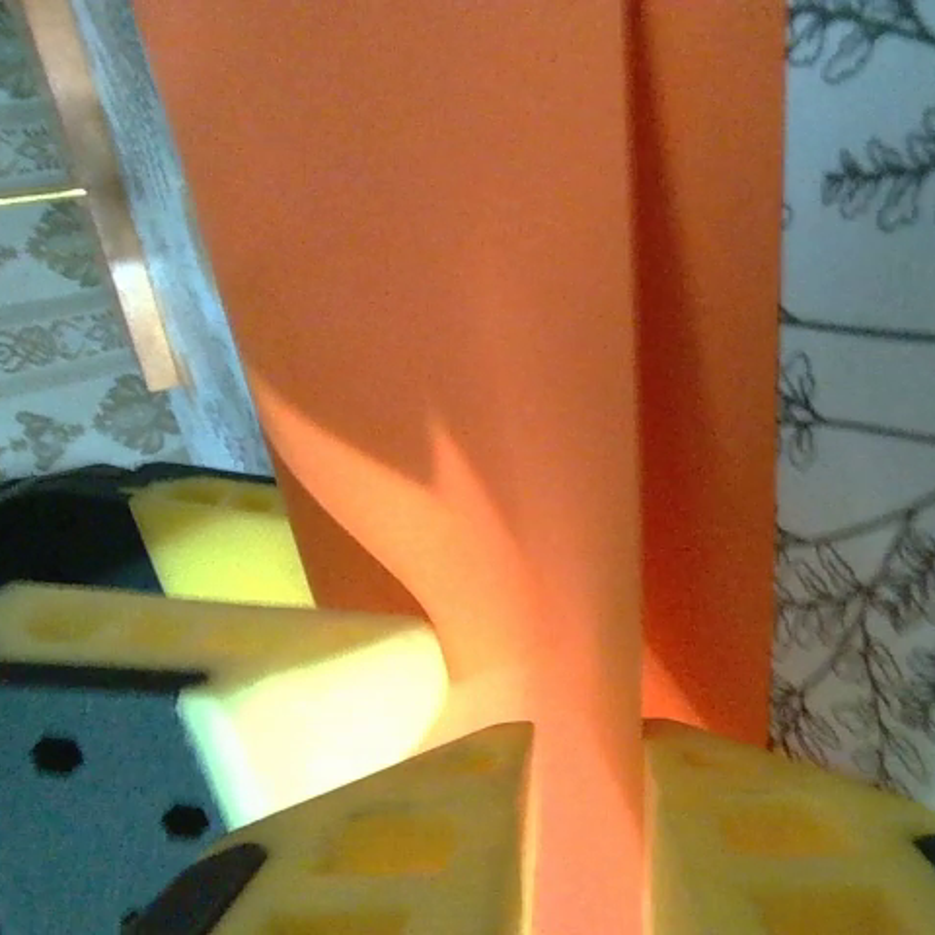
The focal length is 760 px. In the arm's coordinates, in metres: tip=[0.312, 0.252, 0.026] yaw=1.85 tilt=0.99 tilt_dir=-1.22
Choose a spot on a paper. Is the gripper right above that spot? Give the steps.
Paper: at (474, 293)
Spot straight below the gripper: (619, 738)
Error right in the picture ≈ -0.026 m
Error up in the picture ≈ 0.051 m
Picture right, in the arm's axes = (cos(yaw), sin(yaw)) = (cos(1.85), sin(1.85)) = (-0.276, 0.961)
Picture up, in the arm's axes = (-sin(yaw), cos(yaw)) = (-0.961, -0.276)
Move = error right · picture right + error up · picture up = -0.026 · (-0.276, 0.961) + 0.051 · (-0.961, -0.276) = (-0.042, -0.039) m
Goal = tip + move = (0.312, 0.252) + (-0.042, -0.039) = (0.270, 0.213) m
Length of the move = √((-0.042)² + (-0.039)²) = 0.057 m
Lined up (within 0.02 m)? 0.057 ≥ 0.02, so no
